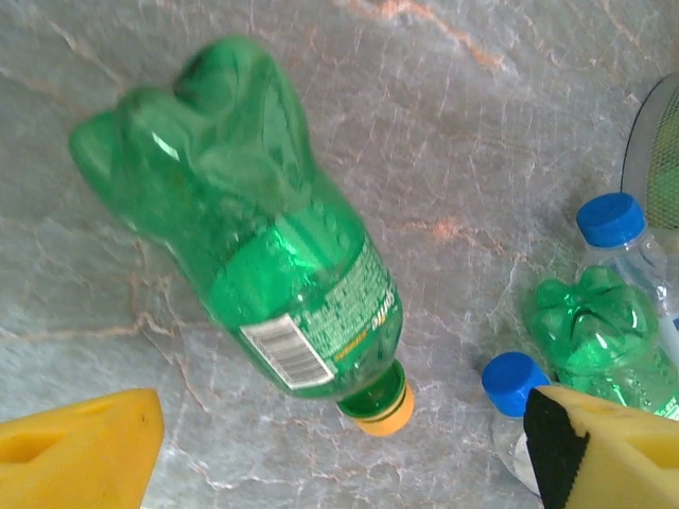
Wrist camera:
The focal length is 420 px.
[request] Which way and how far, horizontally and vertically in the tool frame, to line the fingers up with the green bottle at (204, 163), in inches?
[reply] 1.3 to the left, 1.9 up
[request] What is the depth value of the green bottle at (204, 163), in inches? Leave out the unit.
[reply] 3.9
